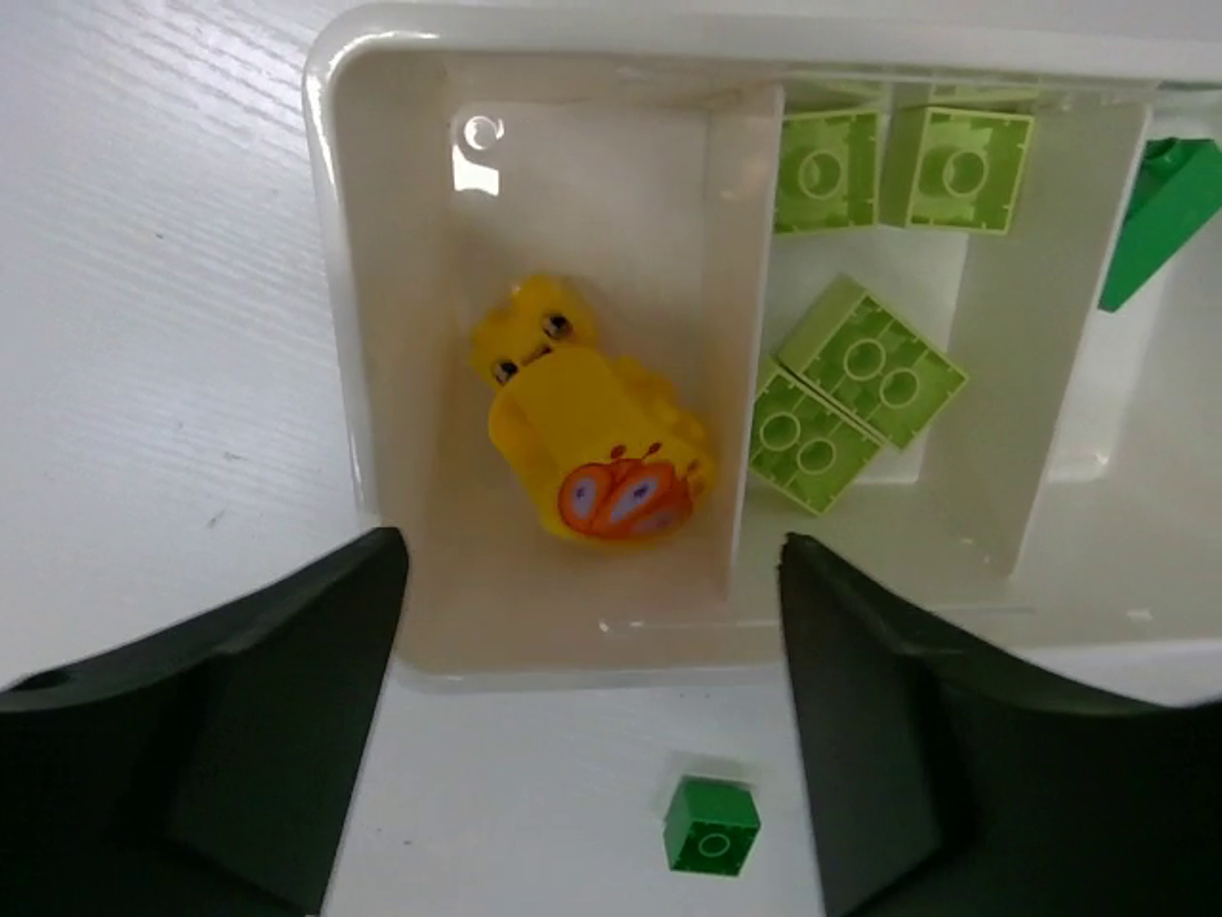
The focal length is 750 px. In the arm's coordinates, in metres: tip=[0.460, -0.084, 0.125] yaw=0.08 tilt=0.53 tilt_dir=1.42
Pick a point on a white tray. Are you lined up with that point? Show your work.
White tray: pixel (485, 157)
Where the gripper would land: (566, 472)
Gap right in the picture ≈ -0.017 m
Gap up in the picture ≈ 0.074 m
Picture right, in the arm's axes = (cos(yaw), sin(yaw)) = (cos(0.08), sin(0.08)) = (0.997, 0.080)
Picture up, in the arm's axes = (-sin(yaw), cos(yaw)) = (-0.080, 0.997)
Move = gap right × picture right + gap up × picture up = -0.017 × (0.997, 0.080) + 0.074 × (-0.080, 0.997) = (-0.023, 0.072) m
Goal = tip + move = (0.460, -0.084) + (-0.023, 0.072) = (0.437, -0.012) m
Length of the move = √((-0.023)² + 0.072²) = 0.076 m
Lined up (within 0.02 m)? 0.076 ≥ 0.02, so no
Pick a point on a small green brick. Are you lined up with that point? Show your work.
Small green brick: pixel (711, 831)
Where the gripper would land: (566, 472)
Gap right in the picture ≈ 0.061 m
Gap up in the picture ≈ -0.186 m
Picture right, in the arm's axes = (cos(yaw), sin(yaw)) = (cos(0.08), sin(0.08)) = (0.997, 0.080)
Picture up, in the arm's axes = (-sin(yaw), cos(yaw)) = (-0.080, 0.997)
Move = gap right × picture right + gap up × picture up = 0.061 × (0.997, 0.080) + (-0.186) × (-0.080, 0.997) = (0.076, -0.181) m
Goal = tip + move = (0.460, -0.084) + (0.076, -0.181) = (0.536, -0.265) m
Length of the move = √(0.076² + (-0.181)²) = 0.196 m
Lined up (within 0.02 m)? 0.196 ≥ 0.02, so no
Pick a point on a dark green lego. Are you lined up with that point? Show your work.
Dark green lego: pixel (1177, 190)
Where the gripper would land: (566, 472)
Gap right in the picture ≈ 0.176 m
Gap up in the picture ≈ 0.066 m
Picture right, in the arm's axes = (cos(yaw), sin(yaw)) = (cos(0.08), sin(0.08)) = (0.997, 0.080)
Picture up, in the arm's axes = (-sin(yaw), cos(yaw)) = (-0.080, 0.997)
Move = gap right × picture right + gap up × picture up = 0.176 × (0.997, 0.080) + 0.066 × (-0.080, 0.997) = (0.170, 0.080) m
Goal = tip + move = (0.460, -0.084) + (0.170, 0.080) = (0.630, -0.004) m
Length of the move = √(0.170² + 0.080²) = 0.188 m
Lined up (within 0.02 m)? 0.188 ≥ 0.02, so no
